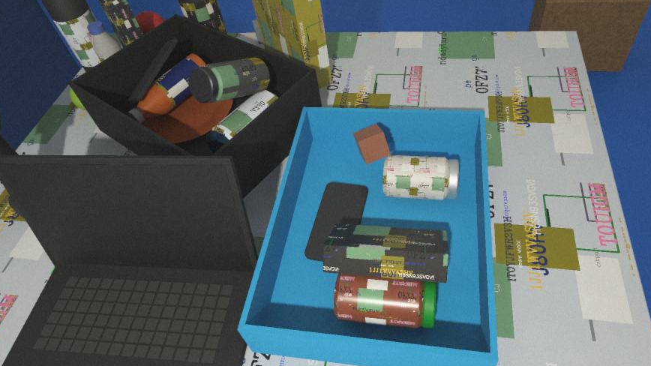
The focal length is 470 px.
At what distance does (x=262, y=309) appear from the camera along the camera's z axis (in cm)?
63.2

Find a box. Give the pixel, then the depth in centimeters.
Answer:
(387, 253), 58.5 centimeters

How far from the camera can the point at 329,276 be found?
0.680 metres

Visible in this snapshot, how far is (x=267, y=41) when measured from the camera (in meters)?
1.037

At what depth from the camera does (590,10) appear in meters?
2.020

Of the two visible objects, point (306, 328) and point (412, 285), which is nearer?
point (412, 285)

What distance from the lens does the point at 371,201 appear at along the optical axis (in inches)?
29.78

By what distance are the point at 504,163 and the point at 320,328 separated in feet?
1.328

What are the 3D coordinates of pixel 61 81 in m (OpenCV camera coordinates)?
(-0.710, -0.273, 1.273)

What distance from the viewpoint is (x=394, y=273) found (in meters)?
0.590

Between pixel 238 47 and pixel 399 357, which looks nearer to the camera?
pixel 399 357

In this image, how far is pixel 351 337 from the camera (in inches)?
21.42

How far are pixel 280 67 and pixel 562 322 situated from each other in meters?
0.603

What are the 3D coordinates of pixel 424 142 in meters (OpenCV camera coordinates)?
(0.172, -0.071, 0.819)

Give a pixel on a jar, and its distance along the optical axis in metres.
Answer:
[421, 177], 0.700 metres

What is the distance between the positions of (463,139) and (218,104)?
0.481 meters

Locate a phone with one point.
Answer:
[153,70]

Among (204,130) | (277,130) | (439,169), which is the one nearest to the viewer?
(439,169)

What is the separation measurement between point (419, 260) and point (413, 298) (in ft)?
0.153

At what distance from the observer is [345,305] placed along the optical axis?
0.588 m
